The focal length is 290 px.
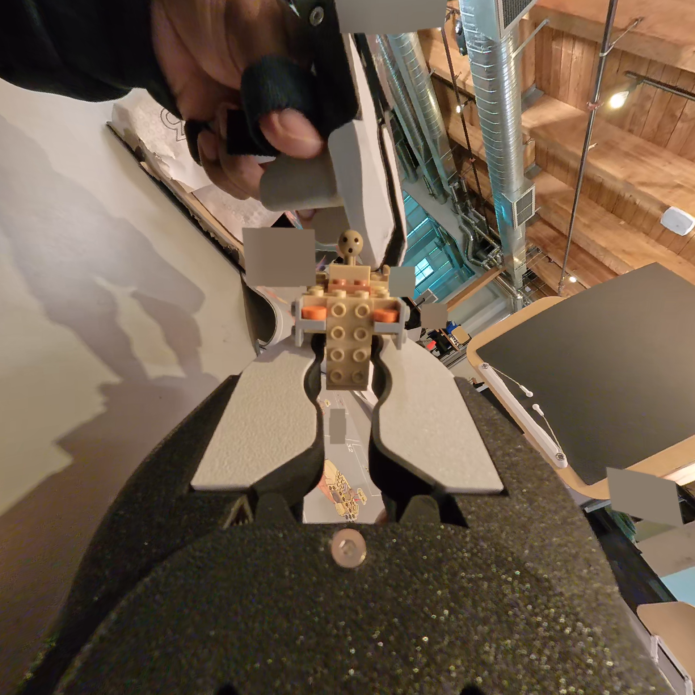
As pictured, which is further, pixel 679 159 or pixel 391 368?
pixel 679 159

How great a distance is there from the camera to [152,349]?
0.651ft

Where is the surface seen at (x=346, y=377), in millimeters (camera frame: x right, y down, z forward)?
(0, 11, 109)

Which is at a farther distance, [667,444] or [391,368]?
[667,444]

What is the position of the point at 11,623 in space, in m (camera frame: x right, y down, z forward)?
(-0.107, 0.087, 0.093)

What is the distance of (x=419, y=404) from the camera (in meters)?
0.085

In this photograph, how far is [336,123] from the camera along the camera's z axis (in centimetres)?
11.3

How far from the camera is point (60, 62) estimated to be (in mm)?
152

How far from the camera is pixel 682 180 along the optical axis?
2.602 m

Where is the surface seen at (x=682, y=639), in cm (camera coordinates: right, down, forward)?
(135.1, 117.7, 117.4)

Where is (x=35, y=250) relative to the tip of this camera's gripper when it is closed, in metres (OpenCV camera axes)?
(-0.191, -0.050, 0.035)

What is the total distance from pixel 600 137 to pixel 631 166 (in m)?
0.492

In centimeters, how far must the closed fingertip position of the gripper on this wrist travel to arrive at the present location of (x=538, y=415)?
52.2

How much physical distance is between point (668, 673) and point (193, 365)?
210.6 cm

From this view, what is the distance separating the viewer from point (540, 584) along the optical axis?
46mm

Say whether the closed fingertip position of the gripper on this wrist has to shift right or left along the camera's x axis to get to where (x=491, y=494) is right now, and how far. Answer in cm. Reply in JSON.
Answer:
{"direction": "right", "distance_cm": 3.1}

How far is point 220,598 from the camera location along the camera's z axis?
0.044 m

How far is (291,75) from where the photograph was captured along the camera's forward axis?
11.4 centimetres

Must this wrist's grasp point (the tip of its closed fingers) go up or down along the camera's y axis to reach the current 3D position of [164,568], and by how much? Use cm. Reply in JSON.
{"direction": "down", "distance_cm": 4.5}

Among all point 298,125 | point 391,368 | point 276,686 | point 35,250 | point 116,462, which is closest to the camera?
point 276,686

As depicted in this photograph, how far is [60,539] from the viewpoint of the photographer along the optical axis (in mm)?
112

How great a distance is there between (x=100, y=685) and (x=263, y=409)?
52mm

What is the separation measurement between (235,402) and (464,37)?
3810 millimetres

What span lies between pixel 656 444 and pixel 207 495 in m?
0.641

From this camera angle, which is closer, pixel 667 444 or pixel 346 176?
pixel 346 176

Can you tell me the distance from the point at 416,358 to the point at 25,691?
10.2cm

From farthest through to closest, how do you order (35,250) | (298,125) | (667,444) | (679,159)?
(679,159) > (667,444) > (35,250) > (298,125)
